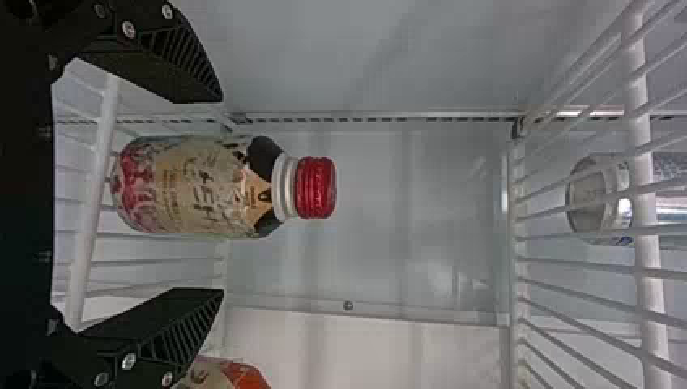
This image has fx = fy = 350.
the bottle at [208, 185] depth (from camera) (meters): 0.19
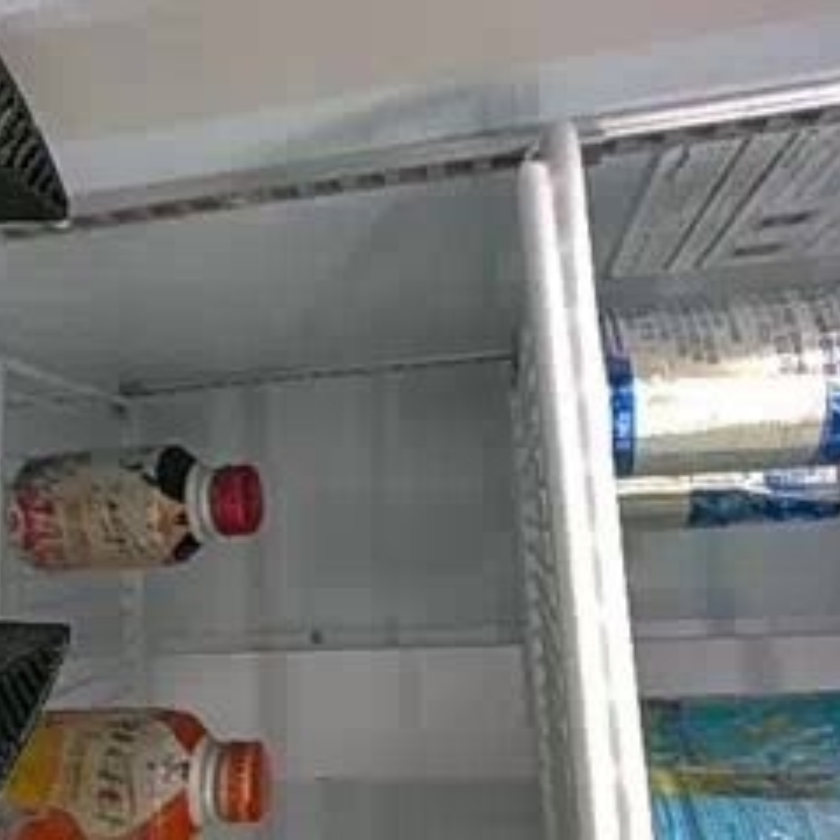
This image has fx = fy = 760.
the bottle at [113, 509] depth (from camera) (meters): 0.38
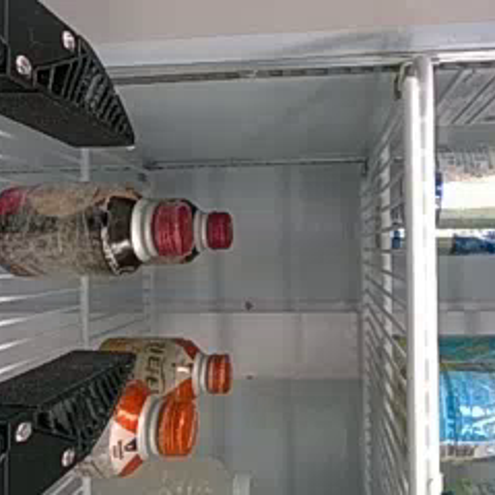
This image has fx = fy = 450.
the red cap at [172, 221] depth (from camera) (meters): 0.30
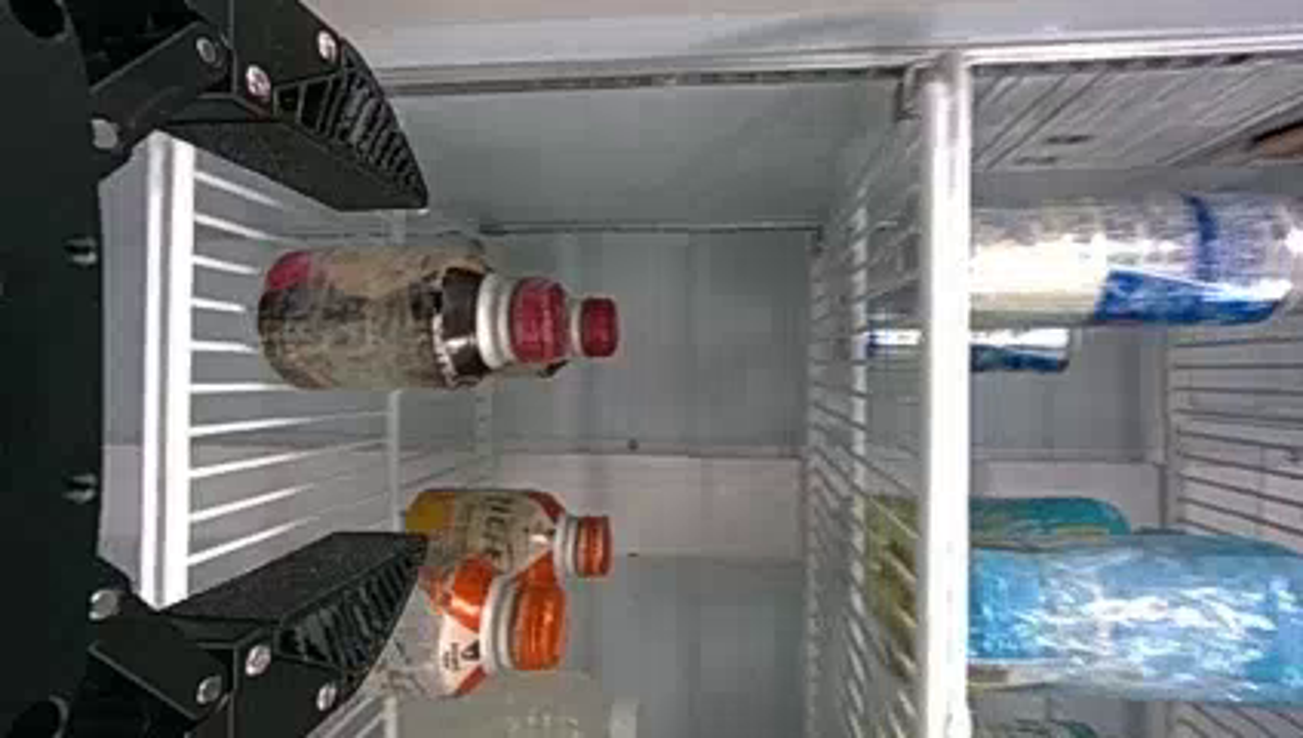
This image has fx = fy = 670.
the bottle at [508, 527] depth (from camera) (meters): 0.41
